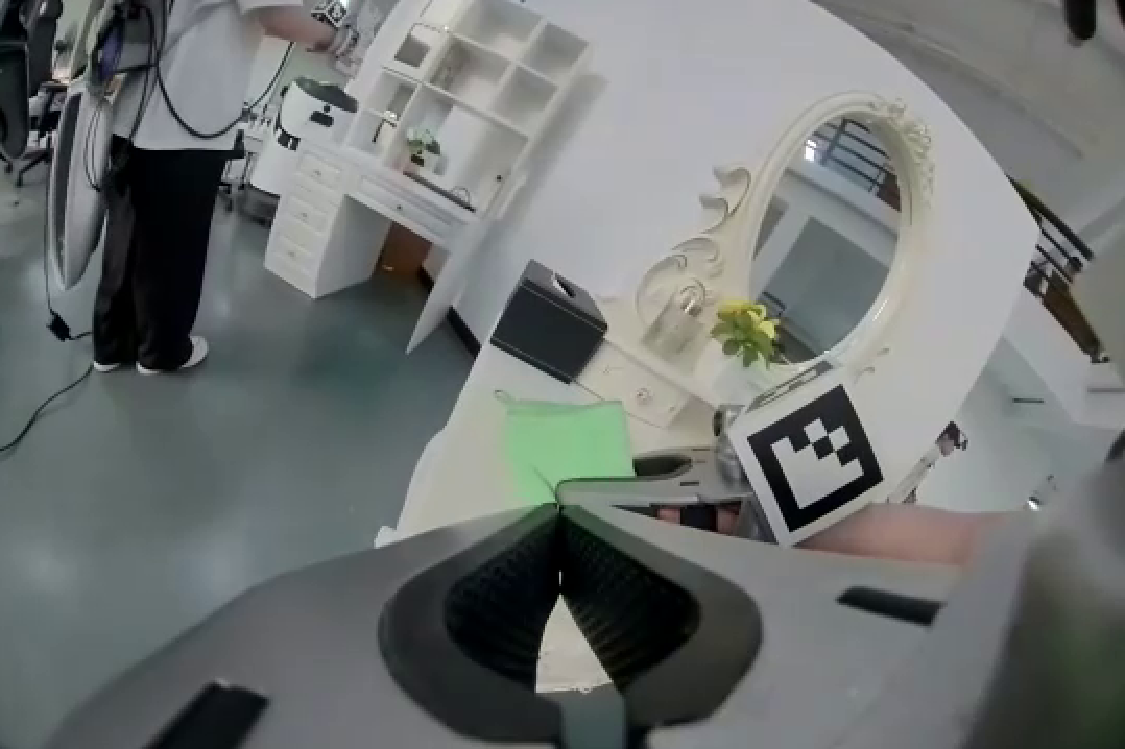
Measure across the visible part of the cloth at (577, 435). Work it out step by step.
Physical size ~ 9.1 cm
Edge pixels: (508, 450), (627, 425)
Size in the image = sqrt((627 - 508)**2 + (450 - 425)**2) = 122 px
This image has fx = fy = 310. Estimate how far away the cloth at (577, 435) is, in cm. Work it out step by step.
Distance = focal length * physical size / size in the image = 310 * 9.1 / 122 = 23.1 cm
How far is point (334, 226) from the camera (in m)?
1.306
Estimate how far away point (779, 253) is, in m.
2.641
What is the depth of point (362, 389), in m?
1.204
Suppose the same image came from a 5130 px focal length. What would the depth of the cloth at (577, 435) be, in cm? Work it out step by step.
Distance = focal length * physical size / size in the image = 5130 * 9.1 / 122 = 382.6 cm
